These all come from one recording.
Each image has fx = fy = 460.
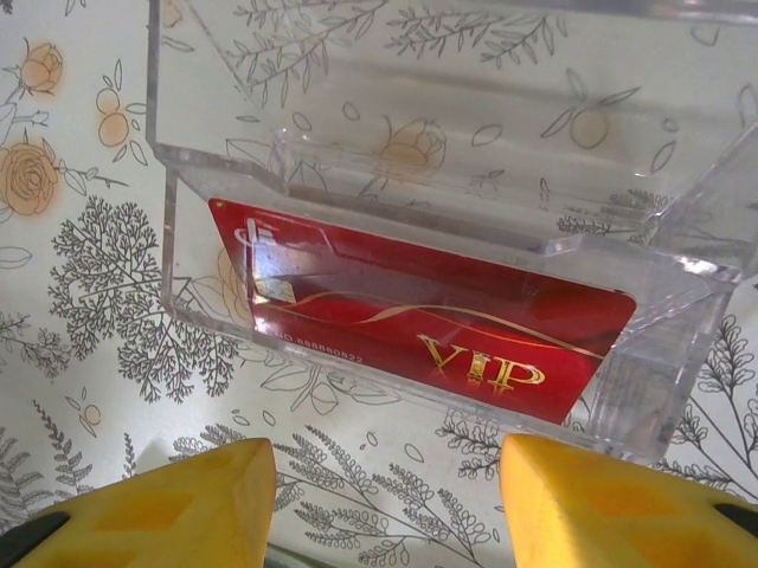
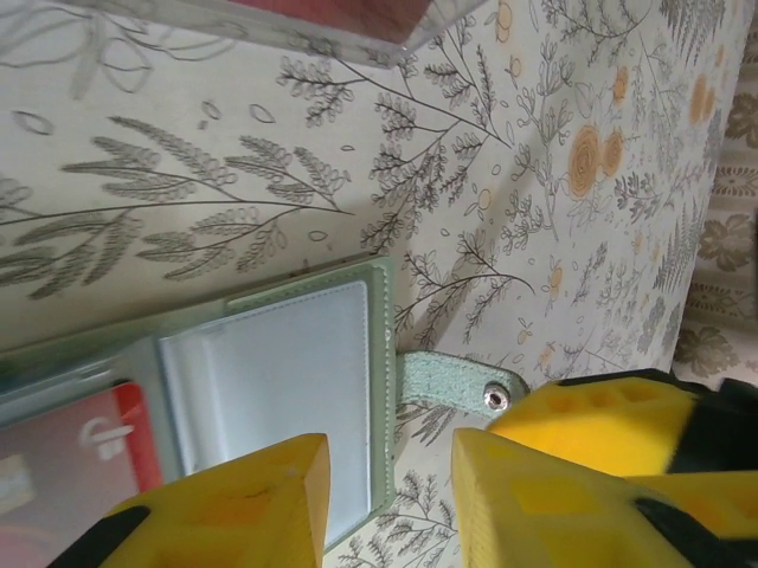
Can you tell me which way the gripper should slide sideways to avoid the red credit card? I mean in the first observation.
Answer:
Left
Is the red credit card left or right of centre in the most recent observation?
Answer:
Left
